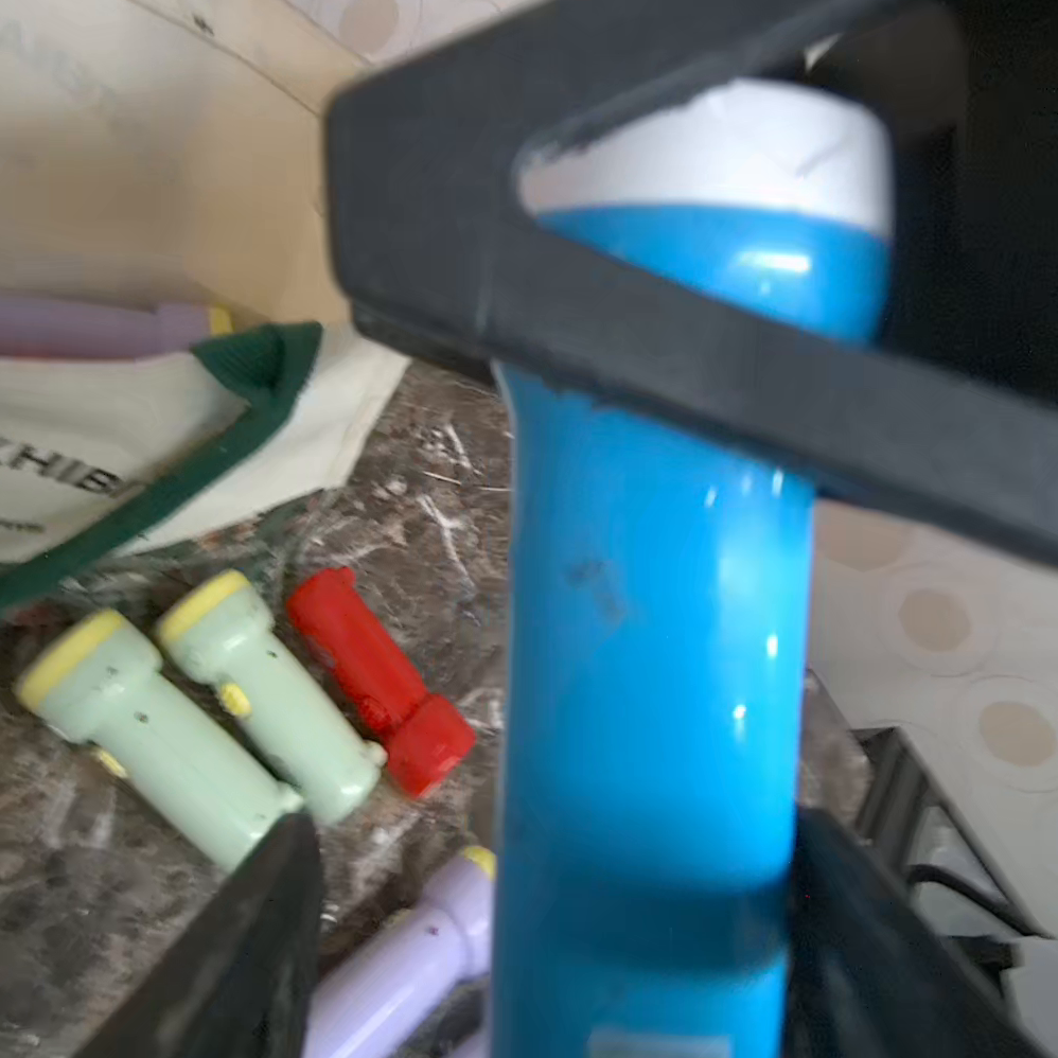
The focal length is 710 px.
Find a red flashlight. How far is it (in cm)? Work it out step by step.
Location: (426, 737)
Edge pixels: (303, 584), (447, 774)
Apparent size = √((447 - 303)² + (774 - 584)²) = 238 px
True size ≈ 11.9 cm
Distance = focal length · true size / apparent size = 710 · 11.9 / 238 = 35.5 cm
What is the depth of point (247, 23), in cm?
28.7
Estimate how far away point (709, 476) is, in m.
0.069
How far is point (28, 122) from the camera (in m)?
0.299
